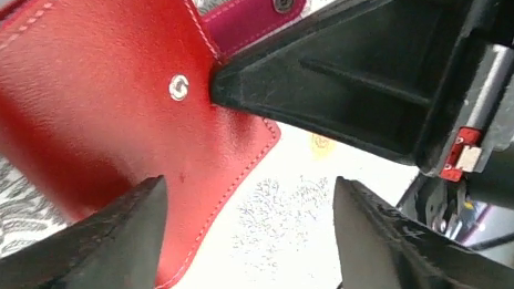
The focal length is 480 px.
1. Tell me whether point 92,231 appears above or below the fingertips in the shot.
below
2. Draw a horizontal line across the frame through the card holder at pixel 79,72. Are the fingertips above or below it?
below
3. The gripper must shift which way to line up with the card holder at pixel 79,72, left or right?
left
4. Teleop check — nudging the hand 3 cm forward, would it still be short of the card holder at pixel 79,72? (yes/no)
no
